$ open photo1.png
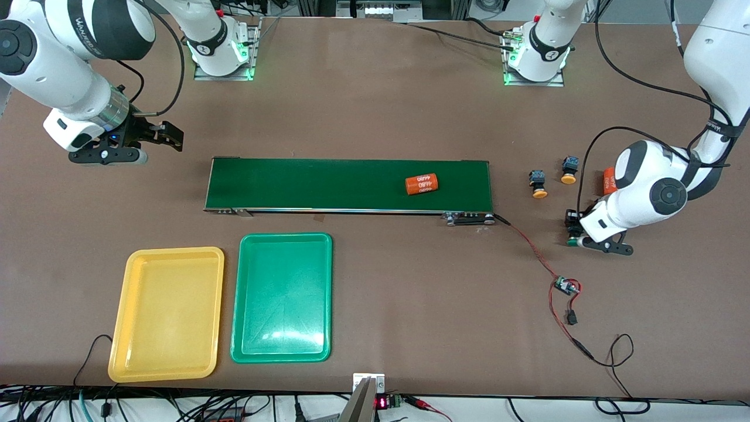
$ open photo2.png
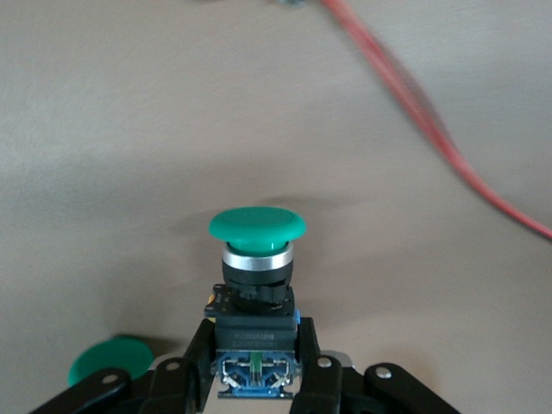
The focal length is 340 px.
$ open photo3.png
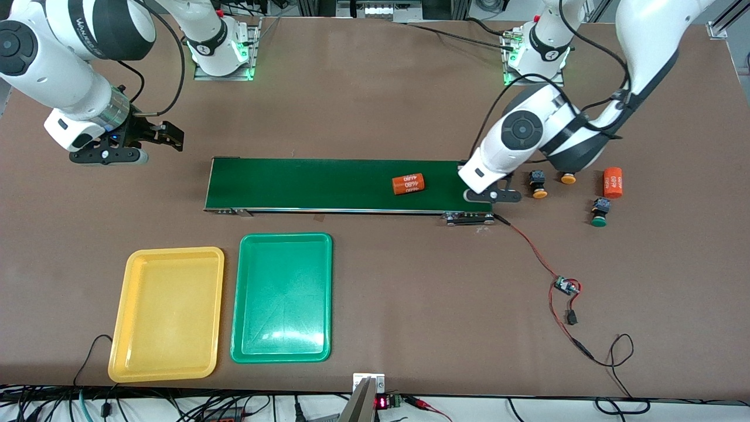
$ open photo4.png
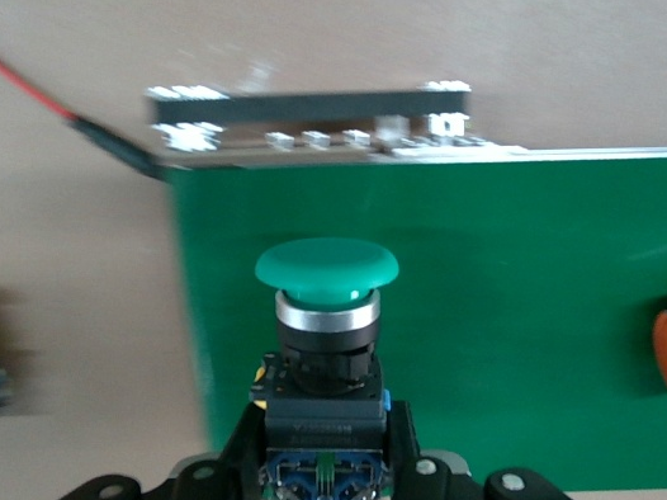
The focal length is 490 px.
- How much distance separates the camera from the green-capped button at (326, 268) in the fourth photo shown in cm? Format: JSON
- {"estimate_cm": 12.7}
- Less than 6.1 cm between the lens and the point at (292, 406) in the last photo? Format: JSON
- {"estimate": false}
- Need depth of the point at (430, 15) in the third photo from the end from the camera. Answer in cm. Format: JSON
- {"estimate_cm": 14.8}
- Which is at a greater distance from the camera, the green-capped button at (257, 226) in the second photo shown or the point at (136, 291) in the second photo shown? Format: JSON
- {"estimate": "point at (136, 291) in the second photo shown"}
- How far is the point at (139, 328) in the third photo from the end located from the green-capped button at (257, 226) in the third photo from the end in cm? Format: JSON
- {"estimate_cm": 10.6}
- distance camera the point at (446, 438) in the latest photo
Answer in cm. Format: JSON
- {"estimate_cm": 20.6}
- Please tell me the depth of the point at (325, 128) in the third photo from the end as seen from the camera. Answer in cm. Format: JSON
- {"estimate_cm": 15.9}
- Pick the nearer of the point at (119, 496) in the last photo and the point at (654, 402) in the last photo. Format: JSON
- {"estimate": "point at (119, 496) in the last photo"}
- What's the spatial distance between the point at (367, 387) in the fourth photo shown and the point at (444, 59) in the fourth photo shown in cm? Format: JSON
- {"estimate_cm": 16.4}
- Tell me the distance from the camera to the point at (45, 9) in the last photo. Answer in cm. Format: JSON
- {"estimate_cm": 23.1}
